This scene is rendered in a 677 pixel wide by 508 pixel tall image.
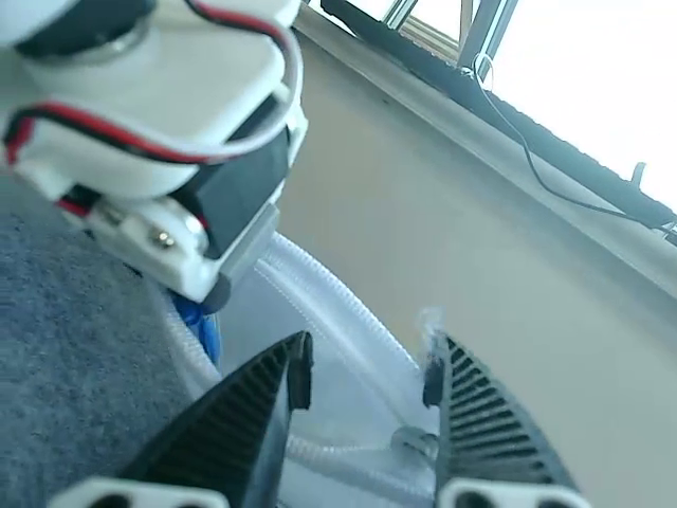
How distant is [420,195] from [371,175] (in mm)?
68

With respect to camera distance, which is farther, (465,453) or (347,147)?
(347,147)

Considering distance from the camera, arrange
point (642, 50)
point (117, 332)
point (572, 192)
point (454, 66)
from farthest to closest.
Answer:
1. point (642, 50)
2. point (454, 66)
3. point (572, 192)
4. point (117, 332)

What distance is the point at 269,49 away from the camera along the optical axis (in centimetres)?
9.8

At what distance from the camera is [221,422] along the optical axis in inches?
3.61

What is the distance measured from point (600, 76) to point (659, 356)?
0.53 meters

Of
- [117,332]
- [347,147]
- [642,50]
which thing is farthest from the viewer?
[642,50]

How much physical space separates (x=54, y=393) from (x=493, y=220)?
37.0 cm

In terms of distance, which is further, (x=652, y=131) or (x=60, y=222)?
(x=652, y=131)

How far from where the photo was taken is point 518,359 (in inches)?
17.08

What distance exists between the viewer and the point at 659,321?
371mm

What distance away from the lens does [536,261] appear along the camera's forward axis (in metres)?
0.43

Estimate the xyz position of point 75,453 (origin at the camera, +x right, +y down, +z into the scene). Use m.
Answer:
(-0.141, 0.102, 0.244)

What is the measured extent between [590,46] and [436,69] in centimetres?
41.4

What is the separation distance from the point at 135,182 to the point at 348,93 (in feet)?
1.66

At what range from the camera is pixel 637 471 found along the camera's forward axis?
0.38m

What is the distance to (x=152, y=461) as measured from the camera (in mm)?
79

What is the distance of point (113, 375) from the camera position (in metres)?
0.30

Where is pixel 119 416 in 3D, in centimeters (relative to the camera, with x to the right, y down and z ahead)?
(-13.4, 9.4, 27.8)

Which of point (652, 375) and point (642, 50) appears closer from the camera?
point (652, 375)

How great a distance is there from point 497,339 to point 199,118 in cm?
40.7

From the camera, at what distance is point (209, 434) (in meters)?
0.09

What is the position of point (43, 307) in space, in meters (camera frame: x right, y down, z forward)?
(-0.199, 0.034, 0.310)
